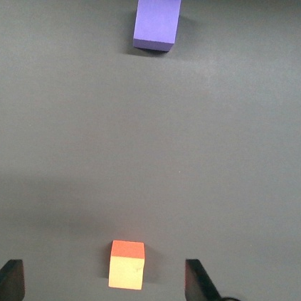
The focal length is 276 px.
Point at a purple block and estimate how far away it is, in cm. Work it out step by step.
Position in the image: (157, 25)
Edge pixels: (135, 21), (177, 26)
Apparent size = √((177 - 135)² + (26 - 21)²) = 42 px
Actual size ≈ 6.1 cm
Depth = focal length × actual size / apparent size = 276 × 6.1 / 42 = 40.1 cm
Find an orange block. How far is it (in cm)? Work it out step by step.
Position in the image: (127, 264)
Edge pixels: (124, 288), (128, 241)
Apparent size = √((128 - 124)² + (288 - 241)²) = 47 px
Actual size ≈ 8.4 cm
Depth = focal length × actual size / apparent size = 276 × 8.4 / 47 = 49.3 cm
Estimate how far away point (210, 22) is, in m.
0.45
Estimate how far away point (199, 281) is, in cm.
12.4
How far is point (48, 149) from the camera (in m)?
0.51
